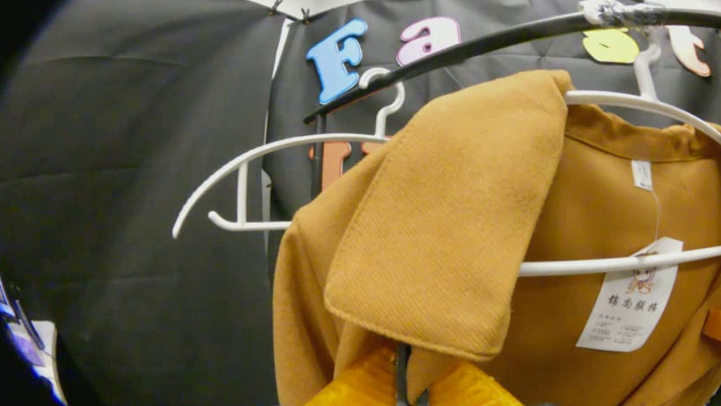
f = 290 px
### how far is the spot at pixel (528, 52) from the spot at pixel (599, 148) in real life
Looks like 68.2 centimeters.

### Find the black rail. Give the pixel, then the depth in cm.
(505, 35), 15.0 centimeters

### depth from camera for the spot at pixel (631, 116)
Close to 43.0 centimeters.

